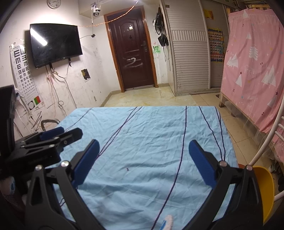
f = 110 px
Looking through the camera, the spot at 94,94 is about 190.4 centimetres away.
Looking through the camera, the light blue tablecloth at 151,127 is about 27.0 centimetres away.
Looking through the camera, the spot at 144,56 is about 223.6 centimetres away.
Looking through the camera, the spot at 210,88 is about 187.6 centimetres away.
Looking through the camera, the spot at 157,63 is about 227.9 centimetres away.
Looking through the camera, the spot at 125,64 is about 235.2 centimetres away.
